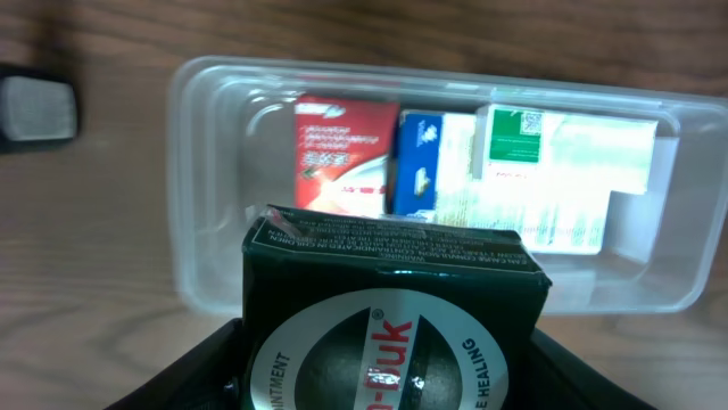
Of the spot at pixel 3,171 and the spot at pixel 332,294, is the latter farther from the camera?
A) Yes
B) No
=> B)
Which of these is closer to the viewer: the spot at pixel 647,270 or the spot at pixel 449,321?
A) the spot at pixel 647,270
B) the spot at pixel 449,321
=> B)
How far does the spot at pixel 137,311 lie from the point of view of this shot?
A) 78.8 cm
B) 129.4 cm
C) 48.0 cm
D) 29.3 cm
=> D)
